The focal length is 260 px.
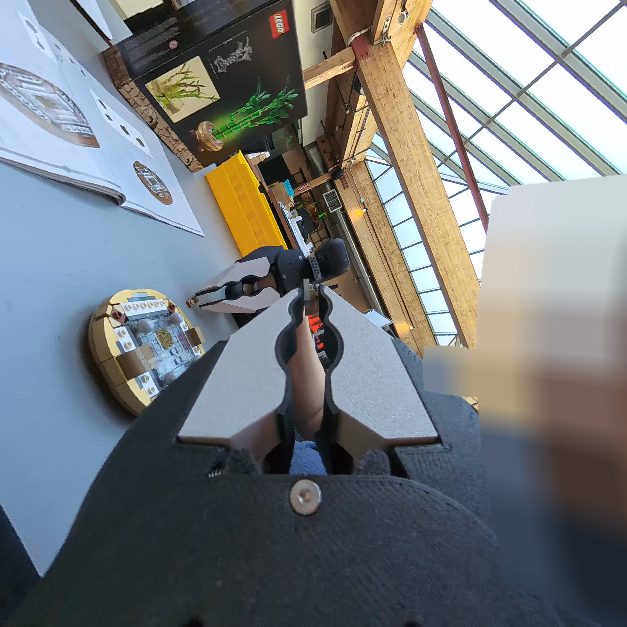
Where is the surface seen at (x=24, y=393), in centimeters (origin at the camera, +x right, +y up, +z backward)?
(-13.2, -3.6, -12.0)

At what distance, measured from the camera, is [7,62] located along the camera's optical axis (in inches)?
7.03

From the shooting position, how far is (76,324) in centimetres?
15.8

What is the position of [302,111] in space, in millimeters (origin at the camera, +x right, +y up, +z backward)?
(-21, 392, -511)

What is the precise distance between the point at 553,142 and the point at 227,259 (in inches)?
253.92

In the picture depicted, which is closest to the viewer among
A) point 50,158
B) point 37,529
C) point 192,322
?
point 37,529

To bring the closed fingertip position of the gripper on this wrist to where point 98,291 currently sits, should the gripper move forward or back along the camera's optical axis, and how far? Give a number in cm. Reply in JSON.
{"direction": "forward", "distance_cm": 3.1}

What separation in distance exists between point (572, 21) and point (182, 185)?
551.2cm

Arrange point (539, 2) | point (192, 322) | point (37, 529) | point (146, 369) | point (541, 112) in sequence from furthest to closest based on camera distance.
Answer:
point (541, 112)
point (539, 2)
point (192, 322)
point (146, 369)
point (37, 529)

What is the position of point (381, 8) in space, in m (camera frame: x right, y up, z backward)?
(0.901, 4.062, -3.498)

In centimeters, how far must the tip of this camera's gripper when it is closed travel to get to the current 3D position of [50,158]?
20.6

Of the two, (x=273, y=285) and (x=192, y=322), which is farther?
(x=273, y=285)

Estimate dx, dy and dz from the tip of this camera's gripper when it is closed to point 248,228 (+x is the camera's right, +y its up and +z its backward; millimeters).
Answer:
(-157, 193, -487)

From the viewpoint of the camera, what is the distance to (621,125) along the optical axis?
12.171 feet

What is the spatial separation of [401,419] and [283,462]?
0.648 ft

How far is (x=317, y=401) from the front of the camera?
46.8 centimetres

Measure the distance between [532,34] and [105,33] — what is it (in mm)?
5490

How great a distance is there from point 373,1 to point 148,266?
19.776ft

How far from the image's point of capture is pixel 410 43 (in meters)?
4.350

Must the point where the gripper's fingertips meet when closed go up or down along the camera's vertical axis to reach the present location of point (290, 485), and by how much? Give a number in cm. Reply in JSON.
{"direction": "down", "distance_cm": 4.8}

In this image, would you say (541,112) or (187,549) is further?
(541,112)

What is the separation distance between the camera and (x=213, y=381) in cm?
8.0

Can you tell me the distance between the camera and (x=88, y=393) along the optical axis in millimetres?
147

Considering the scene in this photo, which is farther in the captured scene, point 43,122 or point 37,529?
point 43,122

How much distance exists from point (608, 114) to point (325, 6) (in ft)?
15.483

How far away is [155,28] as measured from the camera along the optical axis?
0.352 metres

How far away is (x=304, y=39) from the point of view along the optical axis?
4.953 meters
